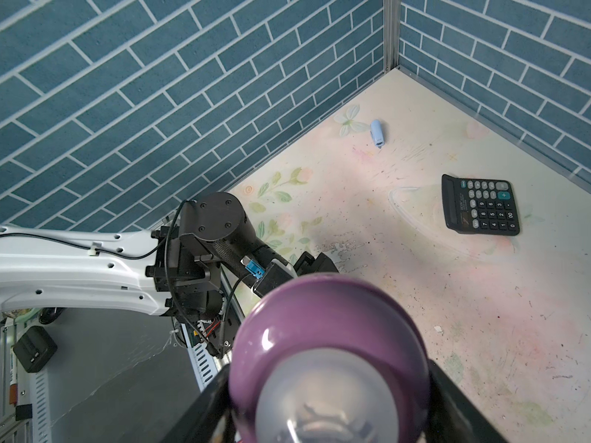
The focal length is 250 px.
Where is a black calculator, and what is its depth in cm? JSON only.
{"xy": [478, 200], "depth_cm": 51.5}
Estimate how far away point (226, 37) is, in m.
0.496
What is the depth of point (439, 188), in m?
0.568
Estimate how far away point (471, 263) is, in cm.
49.3
